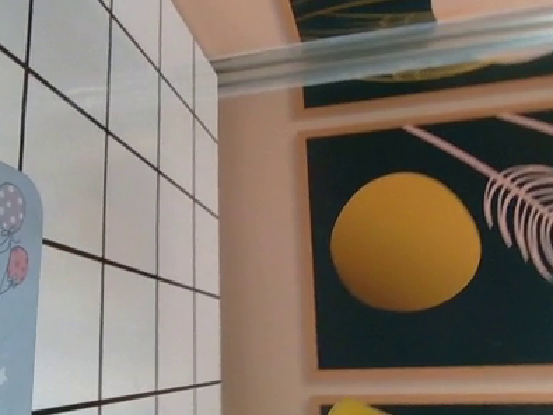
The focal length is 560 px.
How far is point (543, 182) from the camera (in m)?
0.664
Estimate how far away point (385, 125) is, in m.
0.729
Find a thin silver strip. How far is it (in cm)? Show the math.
Location: (426, 46)
Opposite edges: (448, 24), (454, 63)
Size in pixels = √((454 - 448)² + (63 - 24)²) = 39 px
Actual size ≈ 4.9 cm
Depth = focal length × actual size / size in pixels = 560 × 4.9 / 39 = 70.4 cm
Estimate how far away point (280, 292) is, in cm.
72.4
